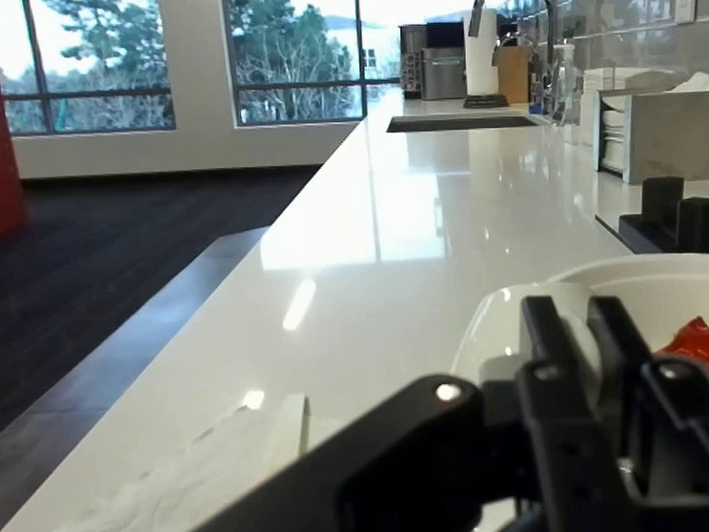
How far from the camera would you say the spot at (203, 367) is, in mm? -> 397 millimetres
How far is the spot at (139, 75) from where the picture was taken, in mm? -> 4876 millimetres
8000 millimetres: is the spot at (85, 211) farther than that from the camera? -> No
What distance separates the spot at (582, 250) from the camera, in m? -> 0.550 metres
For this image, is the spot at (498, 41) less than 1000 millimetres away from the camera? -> No
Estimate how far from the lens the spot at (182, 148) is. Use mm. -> 4981 millimetres
